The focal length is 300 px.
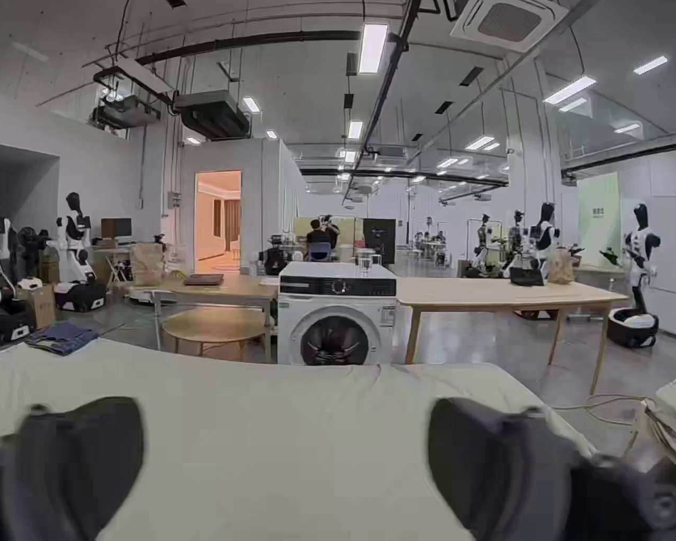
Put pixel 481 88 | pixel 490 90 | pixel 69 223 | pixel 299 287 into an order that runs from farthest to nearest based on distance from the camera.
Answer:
1. pixel 481 88
2. pixel 490 90
3. pixel 69 223
4. pixel 299 287

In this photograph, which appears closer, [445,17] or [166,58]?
[166,58]

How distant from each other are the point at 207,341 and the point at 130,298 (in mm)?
3148

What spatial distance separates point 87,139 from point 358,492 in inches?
238.75

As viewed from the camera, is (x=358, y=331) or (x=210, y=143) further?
(x=210, y=143)

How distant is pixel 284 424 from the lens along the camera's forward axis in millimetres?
684

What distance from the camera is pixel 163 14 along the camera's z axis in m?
3.330

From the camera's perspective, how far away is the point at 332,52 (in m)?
5.568

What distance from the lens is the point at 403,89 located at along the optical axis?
23.591 feet

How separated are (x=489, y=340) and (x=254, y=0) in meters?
5.503

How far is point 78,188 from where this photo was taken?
11.749ft

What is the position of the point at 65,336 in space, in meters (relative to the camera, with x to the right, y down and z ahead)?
(-1.083, 0.288, 0.844)

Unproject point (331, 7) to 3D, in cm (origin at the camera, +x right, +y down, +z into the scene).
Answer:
(9.7, -371.9, 319.9)

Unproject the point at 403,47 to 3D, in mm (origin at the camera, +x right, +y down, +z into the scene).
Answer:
(1001, -2905, 3222)

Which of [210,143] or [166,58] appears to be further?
[210,143]

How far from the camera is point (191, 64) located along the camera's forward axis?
4948 mm

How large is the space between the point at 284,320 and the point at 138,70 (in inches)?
160.80

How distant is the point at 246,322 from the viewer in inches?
76.16

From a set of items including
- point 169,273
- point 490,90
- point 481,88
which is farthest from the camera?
point 481,88

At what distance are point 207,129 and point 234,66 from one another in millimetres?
2162

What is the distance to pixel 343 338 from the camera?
58.62 inches

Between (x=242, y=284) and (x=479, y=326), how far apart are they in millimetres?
3012

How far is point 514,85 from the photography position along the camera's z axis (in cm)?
504.6
